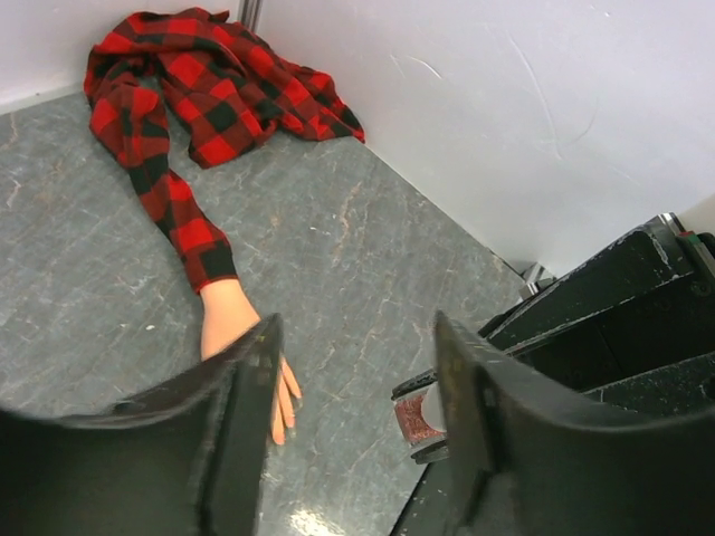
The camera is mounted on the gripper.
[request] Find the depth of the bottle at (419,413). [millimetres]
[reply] roughly 172 millimetres
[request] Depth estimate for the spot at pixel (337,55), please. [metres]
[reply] roughly 0.794 metres
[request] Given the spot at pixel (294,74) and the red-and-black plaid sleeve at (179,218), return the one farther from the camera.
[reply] the spot at pixel (294,74)
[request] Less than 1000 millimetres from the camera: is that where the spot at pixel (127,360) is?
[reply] yes
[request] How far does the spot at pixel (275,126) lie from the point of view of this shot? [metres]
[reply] roughly 0.683 metres
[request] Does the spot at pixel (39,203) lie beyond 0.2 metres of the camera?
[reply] yes
